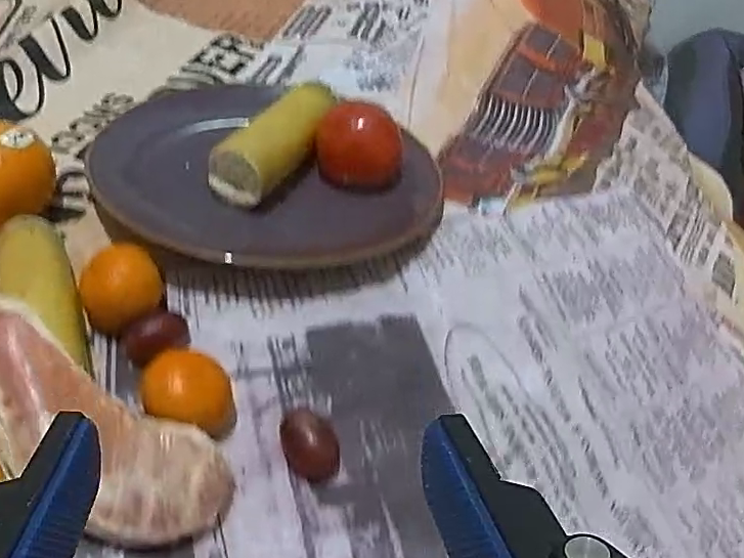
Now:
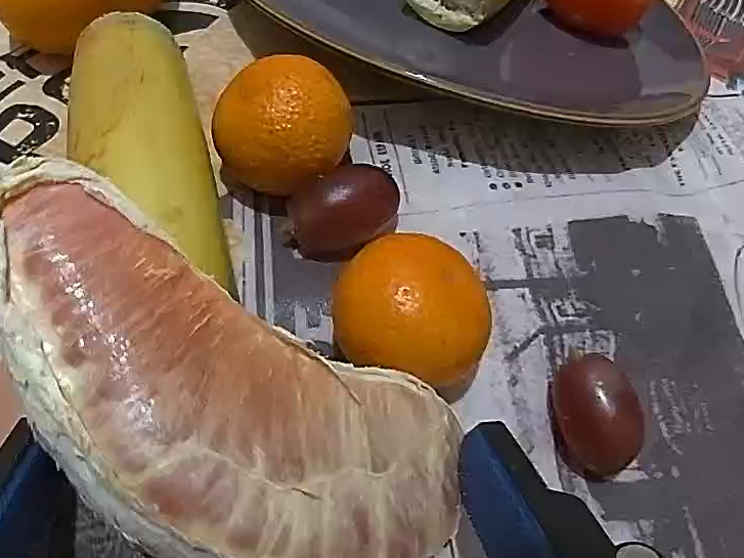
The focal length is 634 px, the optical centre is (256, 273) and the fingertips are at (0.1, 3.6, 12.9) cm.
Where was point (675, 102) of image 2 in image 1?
[395, 238]
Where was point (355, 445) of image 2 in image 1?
[145, 462]
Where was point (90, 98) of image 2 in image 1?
[7, 276]
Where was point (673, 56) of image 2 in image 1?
[417, 196]
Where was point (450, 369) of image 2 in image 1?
[207, 423]
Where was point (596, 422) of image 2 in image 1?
[303, 449]
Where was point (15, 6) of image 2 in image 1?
out of view
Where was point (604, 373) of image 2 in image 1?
[308, 421]
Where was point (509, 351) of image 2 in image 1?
[255, 411]
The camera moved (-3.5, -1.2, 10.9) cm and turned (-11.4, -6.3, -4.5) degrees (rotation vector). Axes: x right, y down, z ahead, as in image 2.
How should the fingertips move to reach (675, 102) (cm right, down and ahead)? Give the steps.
In image 1: (395, 238)
Lens distortion: too large to triangulate
Depth by eye ≈ 16.5 cm
Right of the camera ≈ 13.4 cm
Down from the camera ≈ -5.5 cm
From the fingertips = (right, down, depth) - fingertips = (13.4, -5.5, 16.5) - (0.1, 3.6, 12.9) = (13.3, -9.1, 3.6) cm
Between the fingers? no
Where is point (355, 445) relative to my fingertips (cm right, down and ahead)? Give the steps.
In image 1: (145, 462)
Lens distortion: too large to triangulate
Depth by eye ≈ 10.0 cm
Right of the camera = (x - centre x) * depth / focal length = (355 - 256) * 10.0 / 634 = 1.6 cm
Down from the camera = (y - centre y) * depth / focal length = (445 - 273) * 10.0 / 634 = 2.7 cm
From the fingertips = (right, down, depth) - fingertips = (1.6, 2.7, 10.0) - (0.1, 3.6, 12.9) = (1.5, -0.9, -2.9) cm
Between the fingers? maybe
